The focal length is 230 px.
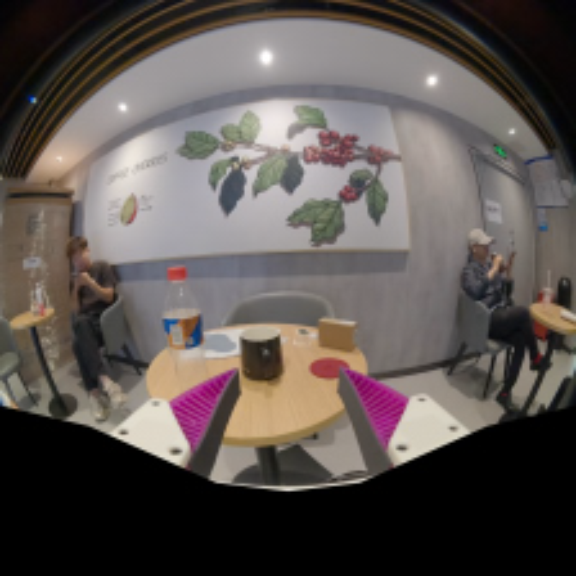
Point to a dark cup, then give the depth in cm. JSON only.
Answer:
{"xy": [261, 358], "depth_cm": 43.9}

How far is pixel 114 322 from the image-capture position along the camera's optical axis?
134.3cm

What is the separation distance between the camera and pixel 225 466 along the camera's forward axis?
897mm

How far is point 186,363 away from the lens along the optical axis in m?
0.332

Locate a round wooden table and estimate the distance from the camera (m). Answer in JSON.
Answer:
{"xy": [258, 407], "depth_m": 0.354}

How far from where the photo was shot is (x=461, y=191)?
4.333 ft

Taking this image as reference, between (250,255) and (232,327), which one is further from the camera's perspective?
(250,255)

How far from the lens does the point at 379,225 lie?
1.397m

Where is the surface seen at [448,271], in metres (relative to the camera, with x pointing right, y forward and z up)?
(1.273, 1.447, 0.124)

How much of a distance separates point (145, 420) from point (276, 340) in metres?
0.387

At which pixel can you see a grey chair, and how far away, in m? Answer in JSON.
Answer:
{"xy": [279, 309], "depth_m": 1.418}

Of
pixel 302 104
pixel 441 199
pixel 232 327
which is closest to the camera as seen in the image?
pixel 232 327

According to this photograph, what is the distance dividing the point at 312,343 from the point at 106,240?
2.065 metres

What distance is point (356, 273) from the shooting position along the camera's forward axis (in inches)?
59.03

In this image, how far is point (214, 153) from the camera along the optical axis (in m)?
1.374

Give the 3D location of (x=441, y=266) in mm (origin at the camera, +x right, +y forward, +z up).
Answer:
(1184, 1445, 161)

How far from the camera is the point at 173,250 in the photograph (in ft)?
4.959

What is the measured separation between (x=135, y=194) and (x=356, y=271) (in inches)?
74.54

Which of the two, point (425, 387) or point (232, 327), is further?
point (425, 387)

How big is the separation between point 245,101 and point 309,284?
1.540 meters
